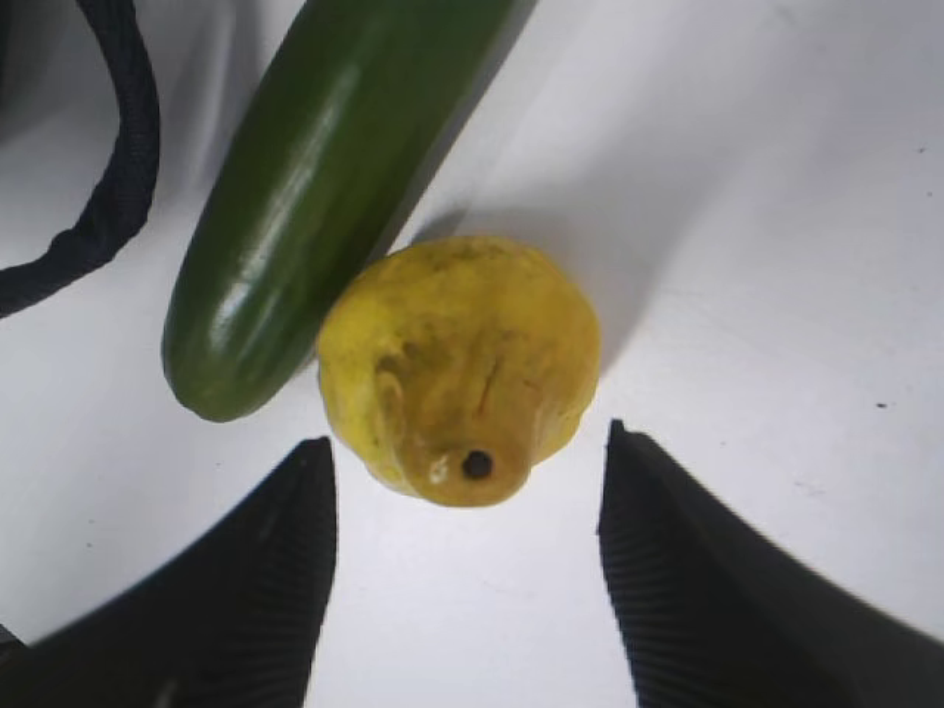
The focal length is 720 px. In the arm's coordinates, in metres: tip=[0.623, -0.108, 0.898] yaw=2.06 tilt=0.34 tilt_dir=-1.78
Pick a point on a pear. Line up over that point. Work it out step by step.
Pear: pixel (462, 369)
Going straight down, the gripper lands at: (489, 444)
Gap right in the image ≈ -0.008 m
Gap up in the image ≈ 0.010 m
Image right, in the arm's axes = (cos(yaw), sin(yaw)) = (cos(2.06), sin(2.06)) = (-0.470, 0.883)
Image up, in the arm's axes = (-sin(yaw), cos(yaw)) = (-0.883, -0.470)
Move = gap right × image right + gap up × image up = -0.008 × (-0.470, 0.883) + 0.010 × (-0.883, -0.470) = (-0.005, -0.012) m
New position = tip + move = (0.623, -0.108) + (-0.005, -0.012) = (0.618, -0.120) m
Distance to move = √((-0.005)² + (-0.012)²) = 0.013 m
Lined up before moving (within 0.02 m)? 0.013 < 0.02, so yes
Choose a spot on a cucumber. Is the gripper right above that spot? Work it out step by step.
Cucumber: pixel (319, 192)
Going straight down, the gripper lands at: (489, 444)
Gap right in the image ≈ -0.055 m
Gap up in the image ≈ 0.045 m
Image right, in the arm's axes = (cos(yaw), sin(yaw)) = (cos(2.06), sin(2.06)) = (-0.470, 0.883)
Image up, in the arm's axes = (-sin(yaw), cos(yaw)) = (-0.883, -0.470)
Move = gap right × image right + gap up × image up = -0.055 × (-0.470, 0.883) + 0.045 × (-0.883, -0.470) = (-0.014, -0.070) m
New position = tip + move = (0.623, -0.108) + (-0.014, -0.070) = (0.609, -0.178) m
Distance to move = √((-0.014)² + (-0.070)²) = 0.071 m
Lined up (within 0.02 m)? 0.071 ≥ 0.02, so no
